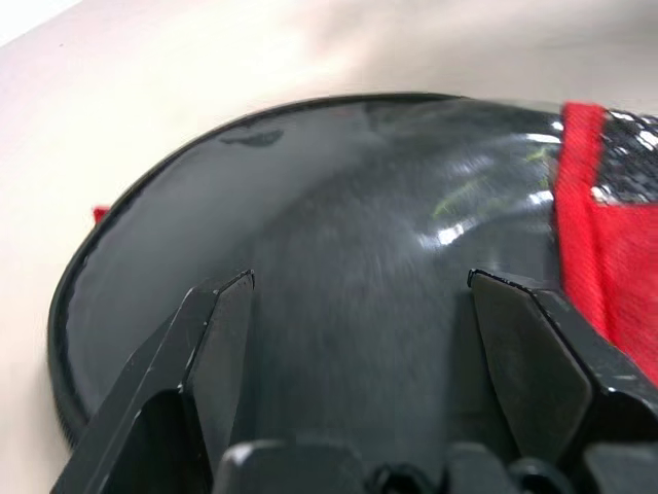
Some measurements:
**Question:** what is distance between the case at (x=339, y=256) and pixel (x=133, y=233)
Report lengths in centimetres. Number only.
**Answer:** 8.3

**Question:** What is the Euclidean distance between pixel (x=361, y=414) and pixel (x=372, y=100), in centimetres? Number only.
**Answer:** 14.5

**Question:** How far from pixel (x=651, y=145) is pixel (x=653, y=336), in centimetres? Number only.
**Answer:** 7.6

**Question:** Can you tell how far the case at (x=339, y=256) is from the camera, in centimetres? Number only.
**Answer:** 12.0

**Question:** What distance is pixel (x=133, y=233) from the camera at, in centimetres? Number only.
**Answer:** 15.1

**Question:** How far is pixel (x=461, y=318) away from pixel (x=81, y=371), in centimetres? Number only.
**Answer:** 10.0

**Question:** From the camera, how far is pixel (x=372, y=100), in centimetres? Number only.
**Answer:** 18.8

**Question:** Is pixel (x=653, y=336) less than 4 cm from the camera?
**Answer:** no

